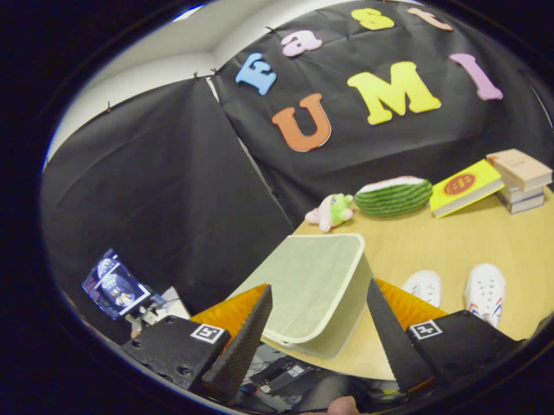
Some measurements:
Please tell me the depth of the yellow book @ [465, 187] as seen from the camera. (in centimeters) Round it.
Its depth is about 34 centimeters.
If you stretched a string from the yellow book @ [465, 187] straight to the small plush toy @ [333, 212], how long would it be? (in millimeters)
Around 511 millimeters.
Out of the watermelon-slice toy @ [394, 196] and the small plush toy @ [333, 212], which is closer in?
The watermelon-slice toy, by the look of it.
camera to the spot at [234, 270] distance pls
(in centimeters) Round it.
Somewhere near 107 centimeters.
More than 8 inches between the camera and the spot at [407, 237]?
Yes
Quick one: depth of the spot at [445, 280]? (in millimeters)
Close to 250 millimeters.
